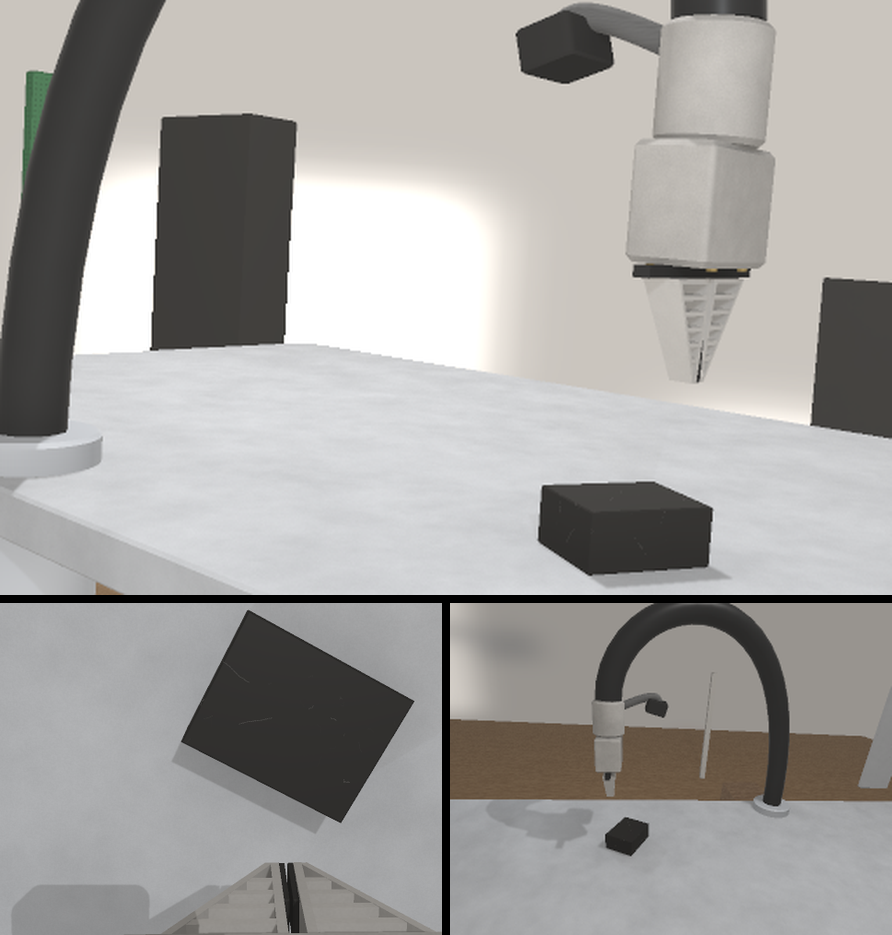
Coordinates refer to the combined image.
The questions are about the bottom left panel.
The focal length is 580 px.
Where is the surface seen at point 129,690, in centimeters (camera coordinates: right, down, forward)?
(-3.9, -3.4, 25.2)

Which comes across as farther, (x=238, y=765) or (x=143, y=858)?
(x=143, y=858)

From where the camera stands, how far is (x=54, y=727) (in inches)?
10.12

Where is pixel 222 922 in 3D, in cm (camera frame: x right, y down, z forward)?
(0.0, 3.4, 13.0)

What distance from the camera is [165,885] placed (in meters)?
0.275

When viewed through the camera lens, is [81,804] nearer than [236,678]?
No

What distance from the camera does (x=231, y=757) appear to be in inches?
8.87

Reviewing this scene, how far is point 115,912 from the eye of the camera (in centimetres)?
27.9

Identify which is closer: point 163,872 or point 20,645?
point 20,645

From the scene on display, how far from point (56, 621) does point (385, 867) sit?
18.2cm

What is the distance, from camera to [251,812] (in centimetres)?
26.5

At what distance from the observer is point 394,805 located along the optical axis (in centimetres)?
26.2

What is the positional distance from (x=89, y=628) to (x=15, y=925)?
0.475 feet

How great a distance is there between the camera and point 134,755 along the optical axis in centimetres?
25.9

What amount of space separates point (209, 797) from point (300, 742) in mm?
59

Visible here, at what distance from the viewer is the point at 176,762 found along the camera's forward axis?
0.259 metres

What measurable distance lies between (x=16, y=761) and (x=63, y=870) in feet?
0.180
